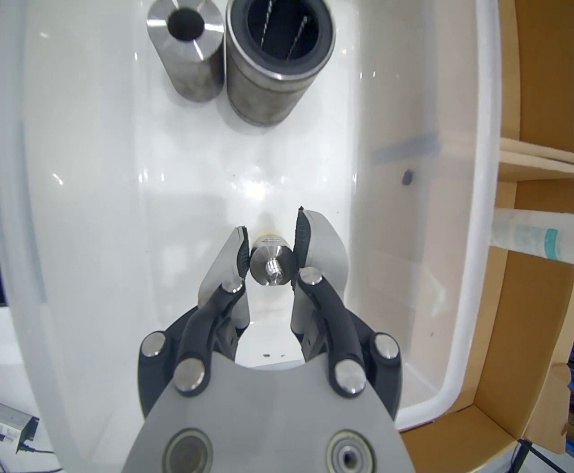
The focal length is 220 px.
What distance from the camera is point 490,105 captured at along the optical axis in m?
0.089

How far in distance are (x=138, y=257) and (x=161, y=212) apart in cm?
3.7

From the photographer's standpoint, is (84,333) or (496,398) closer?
(84,333)

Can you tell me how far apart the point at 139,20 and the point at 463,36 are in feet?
0.653

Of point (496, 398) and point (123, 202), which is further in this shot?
point (496, 398)

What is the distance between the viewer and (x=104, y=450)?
0.167 m

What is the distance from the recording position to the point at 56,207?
0.136 metres

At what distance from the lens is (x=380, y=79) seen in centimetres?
15.2

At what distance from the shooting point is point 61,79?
0.126 meters

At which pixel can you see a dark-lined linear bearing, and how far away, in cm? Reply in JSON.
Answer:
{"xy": [273, 66], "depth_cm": 9.5}

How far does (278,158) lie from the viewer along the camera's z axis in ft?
0.559

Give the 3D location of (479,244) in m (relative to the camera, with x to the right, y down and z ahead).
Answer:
(0.097, 0.008, 0.097)

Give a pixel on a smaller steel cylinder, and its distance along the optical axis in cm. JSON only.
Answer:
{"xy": [191, 49], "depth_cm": 10.4}

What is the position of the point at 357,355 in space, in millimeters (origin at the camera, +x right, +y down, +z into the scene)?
(23, 38, 62)

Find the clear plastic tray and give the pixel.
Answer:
(486, 179)

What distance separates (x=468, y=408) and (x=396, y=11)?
459 mm

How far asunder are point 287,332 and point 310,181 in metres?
0.136

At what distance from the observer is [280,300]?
7.45 inches

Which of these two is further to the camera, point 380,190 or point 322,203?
point 322,203

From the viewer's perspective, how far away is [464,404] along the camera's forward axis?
0.266 m
